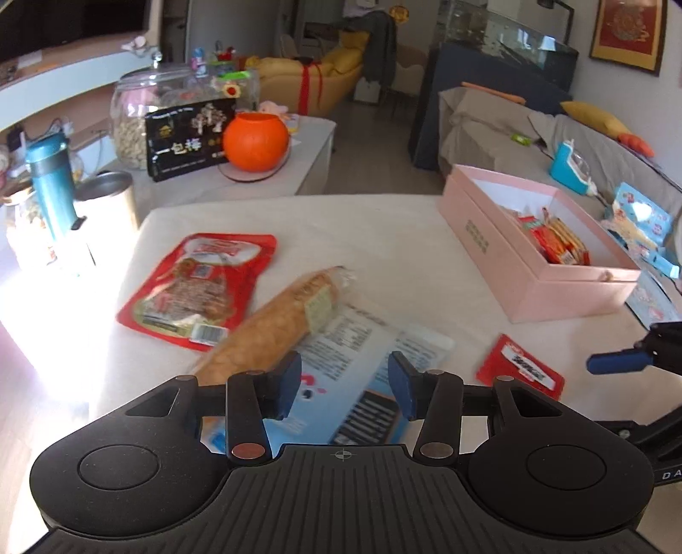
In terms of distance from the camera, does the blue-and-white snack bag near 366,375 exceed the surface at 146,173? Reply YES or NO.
NO

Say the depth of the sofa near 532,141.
148.1 cm

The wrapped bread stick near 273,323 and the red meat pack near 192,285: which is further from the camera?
The red meat pack

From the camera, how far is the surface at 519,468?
4.9 cm

